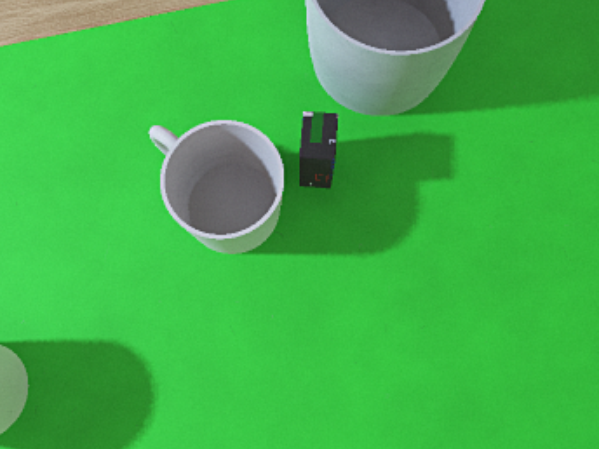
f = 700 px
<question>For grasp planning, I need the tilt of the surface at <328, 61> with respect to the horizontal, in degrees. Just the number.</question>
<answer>88</answer>
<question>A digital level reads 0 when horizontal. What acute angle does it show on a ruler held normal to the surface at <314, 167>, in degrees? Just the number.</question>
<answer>0</answer>
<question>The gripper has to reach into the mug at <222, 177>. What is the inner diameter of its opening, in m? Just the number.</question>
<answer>0.07</answer>
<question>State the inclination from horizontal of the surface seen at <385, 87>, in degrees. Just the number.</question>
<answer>88</answer>
